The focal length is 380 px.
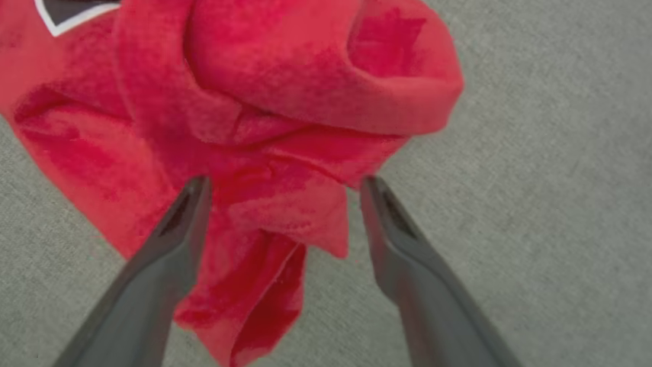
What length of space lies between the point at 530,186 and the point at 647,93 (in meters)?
0.092

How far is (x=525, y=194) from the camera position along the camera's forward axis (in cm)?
17.9

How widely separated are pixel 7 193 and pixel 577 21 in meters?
0.281

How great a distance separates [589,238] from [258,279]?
156 mm

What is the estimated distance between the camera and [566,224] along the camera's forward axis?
18.4 cm

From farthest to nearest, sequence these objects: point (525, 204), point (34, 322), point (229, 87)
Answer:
point (525, 204), point (34, 322), point (229, 87)

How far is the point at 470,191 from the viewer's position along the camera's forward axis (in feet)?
0.565

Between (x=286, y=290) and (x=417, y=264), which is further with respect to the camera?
(x=286, y=290)

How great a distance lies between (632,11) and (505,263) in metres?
0.160

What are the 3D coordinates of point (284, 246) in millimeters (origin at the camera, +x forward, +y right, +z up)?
(137, -16, -23)

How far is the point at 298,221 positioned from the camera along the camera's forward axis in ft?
0.407

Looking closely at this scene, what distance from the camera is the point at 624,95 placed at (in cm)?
20.0

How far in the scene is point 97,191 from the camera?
12.4 cm

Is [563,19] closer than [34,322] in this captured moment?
No

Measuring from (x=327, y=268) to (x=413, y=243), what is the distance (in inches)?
3.10

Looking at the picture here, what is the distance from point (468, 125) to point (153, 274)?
14.9cm

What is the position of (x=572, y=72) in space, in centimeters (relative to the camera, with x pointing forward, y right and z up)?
(19.3, 12.2, 5.5)

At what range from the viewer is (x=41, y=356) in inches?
5.46

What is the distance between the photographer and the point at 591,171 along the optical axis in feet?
0.622

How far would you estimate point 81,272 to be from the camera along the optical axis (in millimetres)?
141

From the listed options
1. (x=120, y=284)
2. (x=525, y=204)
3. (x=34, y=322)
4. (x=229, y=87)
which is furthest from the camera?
(x=525, y=204)

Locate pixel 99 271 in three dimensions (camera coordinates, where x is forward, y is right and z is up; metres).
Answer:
(0.142, -0.092, -0.036)

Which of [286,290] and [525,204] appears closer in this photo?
[286,290]
